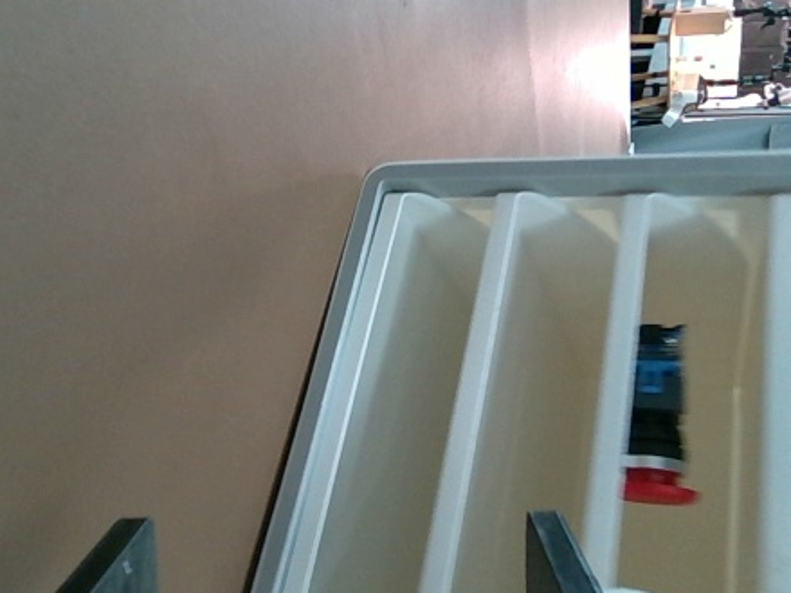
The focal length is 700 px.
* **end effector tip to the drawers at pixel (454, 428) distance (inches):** 7
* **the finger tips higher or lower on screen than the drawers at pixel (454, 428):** lower
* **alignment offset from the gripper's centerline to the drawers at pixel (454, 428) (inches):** 2 right, then 1 down
